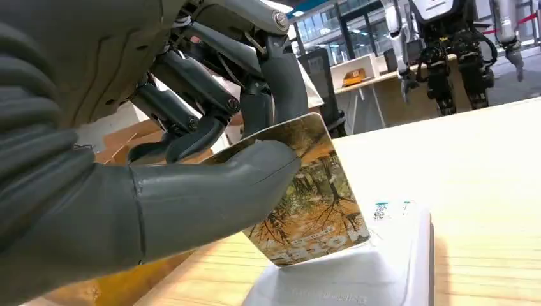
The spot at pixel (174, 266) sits 0.26 meters from the camera.
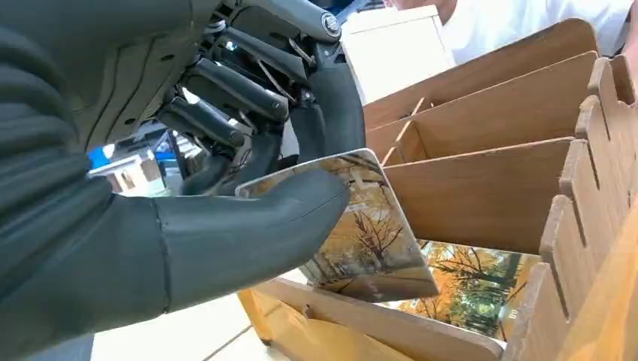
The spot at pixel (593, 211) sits 0.11 meters from the camera.
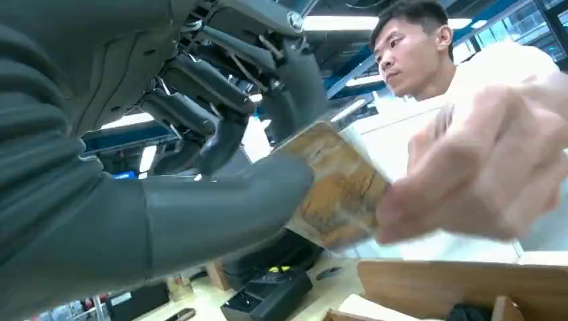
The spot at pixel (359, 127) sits 0.31 meters from the camera.
